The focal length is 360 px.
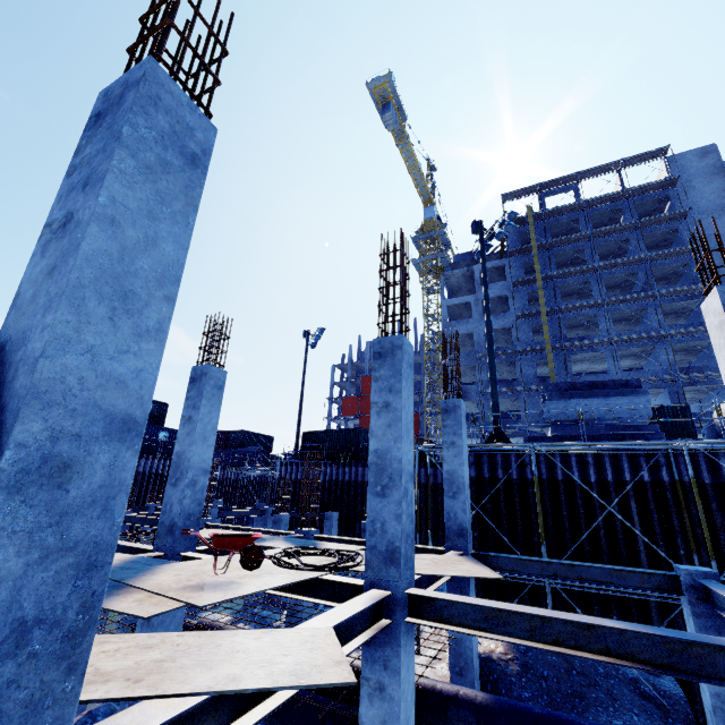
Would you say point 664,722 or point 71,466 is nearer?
point 71,466

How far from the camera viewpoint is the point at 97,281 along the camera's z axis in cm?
203

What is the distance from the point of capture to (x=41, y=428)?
1.73 meters

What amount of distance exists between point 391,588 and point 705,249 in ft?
21.9

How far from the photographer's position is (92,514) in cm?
188

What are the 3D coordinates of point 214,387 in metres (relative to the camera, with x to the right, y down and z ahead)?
(-3.64, 0.63, 8.91)

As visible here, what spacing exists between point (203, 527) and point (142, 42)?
14.6 metres

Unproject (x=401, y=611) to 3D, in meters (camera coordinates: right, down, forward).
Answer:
(0.57, 3.60, 5.24)

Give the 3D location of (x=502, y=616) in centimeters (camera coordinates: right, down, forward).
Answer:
(189, 344, 491)

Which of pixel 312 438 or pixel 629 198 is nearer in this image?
pixel 312 438

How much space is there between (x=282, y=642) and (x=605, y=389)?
709 inches

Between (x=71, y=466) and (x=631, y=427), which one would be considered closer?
(x=71, y=466)

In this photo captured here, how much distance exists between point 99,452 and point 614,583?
10.6 meters

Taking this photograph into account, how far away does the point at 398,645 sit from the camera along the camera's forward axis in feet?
16.8

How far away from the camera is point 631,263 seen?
3562 cm

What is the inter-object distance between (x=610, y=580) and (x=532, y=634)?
204 inches

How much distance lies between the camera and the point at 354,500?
965 inches

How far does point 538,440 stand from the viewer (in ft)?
48.6

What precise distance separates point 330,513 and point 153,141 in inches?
888

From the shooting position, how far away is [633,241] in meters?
36.8

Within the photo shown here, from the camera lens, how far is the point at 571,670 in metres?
9.73

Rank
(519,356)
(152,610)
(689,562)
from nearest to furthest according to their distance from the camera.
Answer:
(152,610), (689,562), (519,356)

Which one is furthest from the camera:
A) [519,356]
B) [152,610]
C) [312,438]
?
[519,356]
